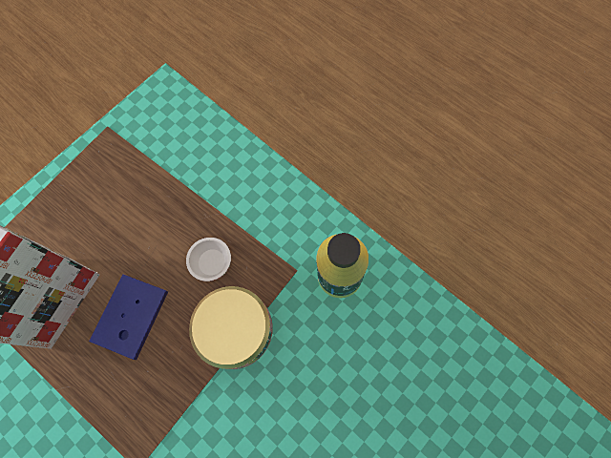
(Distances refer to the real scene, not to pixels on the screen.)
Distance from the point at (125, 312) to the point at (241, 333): 141 mm
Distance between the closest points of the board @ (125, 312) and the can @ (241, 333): 47 mm
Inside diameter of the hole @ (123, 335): 11 mm
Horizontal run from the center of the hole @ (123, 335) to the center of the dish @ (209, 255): 123 mm
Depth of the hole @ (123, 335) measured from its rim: 7 mm
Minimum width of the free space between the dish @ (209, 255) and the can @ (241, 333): 14 mm
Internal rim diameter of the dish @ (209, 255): 44 mm
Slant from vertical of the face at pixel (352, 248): 90 deg
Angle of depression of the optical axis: 71 deg
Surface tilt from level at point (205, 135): 0 deg
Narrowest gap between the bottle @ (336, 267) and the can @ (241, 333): 64 mm
